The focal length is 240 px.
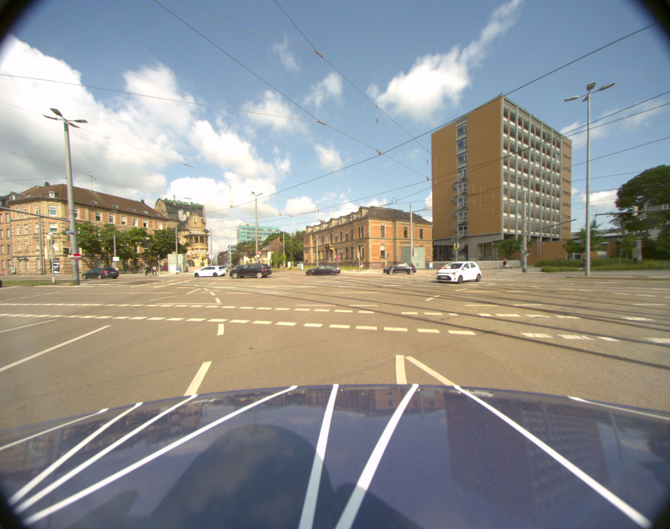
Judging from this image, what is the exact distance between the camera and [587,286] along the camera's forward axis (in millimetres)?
13394

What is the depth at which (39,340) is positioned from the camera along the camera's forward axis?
18.6 ft

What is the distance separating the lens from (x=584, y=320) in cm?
639

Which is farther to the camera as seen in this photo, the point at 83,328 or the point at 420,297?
the point at 420,297

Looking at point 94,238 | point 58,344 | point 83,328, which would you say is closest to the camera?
point 58,344

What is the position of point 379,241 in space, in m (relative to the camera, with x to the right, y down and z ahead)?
(9.07, -5.27, 48.92)

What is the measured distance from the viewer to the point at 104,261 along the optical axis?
181 feet

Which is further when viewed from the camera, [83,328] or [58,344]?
[83,328]

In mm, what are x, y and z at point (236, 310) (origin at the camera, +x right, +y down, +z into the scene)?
(-3623, 1585, 8544)

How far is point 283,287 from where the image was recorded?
53.4 feet

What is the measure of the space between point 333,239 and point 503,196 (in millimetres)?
39188

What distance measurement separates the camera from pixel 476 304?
29.4ft

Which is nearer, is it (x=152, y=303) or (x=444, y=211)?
(x=152, y=303)

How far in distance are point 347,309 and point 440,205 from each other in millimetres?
65714

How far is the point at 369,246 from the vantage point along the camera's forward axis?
4800cm

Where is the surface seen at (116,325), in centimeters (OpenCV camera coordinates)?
(-634, 169, 679)

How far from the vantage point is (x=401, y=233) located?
51.0 meters

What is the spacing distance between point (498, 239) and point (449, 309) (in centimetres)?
5635

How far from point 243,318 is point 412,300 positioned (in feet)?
22.2

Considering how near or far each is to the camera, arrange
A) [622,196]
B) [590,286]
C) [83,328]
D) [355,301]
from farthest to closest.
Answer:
1. [622,196]
2. [590,286]
3. [355,301]
4. [83,328]

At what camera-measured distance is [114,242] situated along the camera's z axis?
48969 millimetres

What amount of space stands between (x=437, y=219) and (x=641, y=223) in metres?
40.0

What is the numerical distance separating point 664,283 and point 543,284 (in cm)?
644
